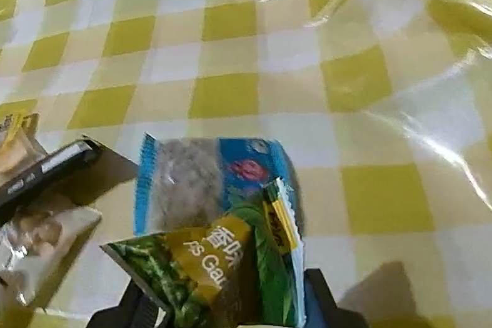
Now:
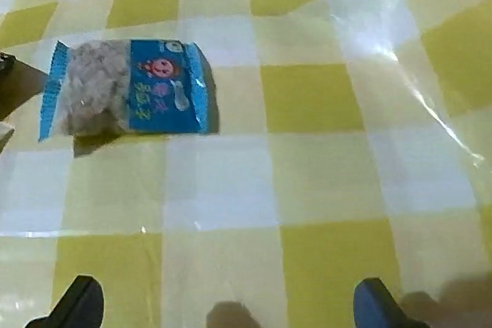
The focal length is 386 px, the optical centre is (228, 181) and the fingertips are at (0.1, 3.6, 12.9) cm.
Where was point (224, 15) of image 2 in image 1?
[303, 111]
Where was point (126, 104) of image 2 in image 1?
[219, 206]
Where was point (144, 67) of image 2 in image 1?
[234, 168]
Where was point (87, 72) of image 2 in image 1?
[178, 170]
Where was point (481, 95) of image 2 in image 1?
out of view
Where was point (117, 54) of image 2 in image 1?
[207, 155]
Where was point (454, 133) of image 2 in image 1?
out of view
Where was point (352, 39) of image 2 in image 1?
[423, 138]
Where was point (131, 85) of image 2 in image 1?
[223, 187]
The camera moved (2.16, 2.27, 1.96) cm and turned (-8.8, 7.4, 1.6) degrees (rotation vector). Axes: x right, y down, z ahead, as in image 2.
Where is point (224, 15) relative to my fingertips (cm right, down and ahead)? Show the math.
Same point in image 1: (303, 111)
Lens distortion: too large to triangulate
Estimated depth ≈ 26.7 cm
Right of the camera ≈ -0.3 cm
Down from the camera ≈ -12.3 cm
Offset = (right, down, depth) − fingertips = (-0.3, -12.3, 26.7) − (0.1, 3.6, 12.9) = (-0.4, -15.9, 13.8) cm
Between the fingers? no
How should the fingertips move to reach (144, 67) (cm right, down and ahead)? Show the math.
Same point in image 1: (234, 168)
Lens distortion: too large to triangulate
Estimated depth ≈ 21.5 cm
Right of the camera ≈ -4.9 cm
Down from the camera ≈ -6.7 cm
Offset = (right, down, depth) − fingertips = (-4.9, -6.7, 21.5) − (0.1, 3.6, 12.9) = (-5.0, -10.3, 8.6) cm
Between the fingers? no
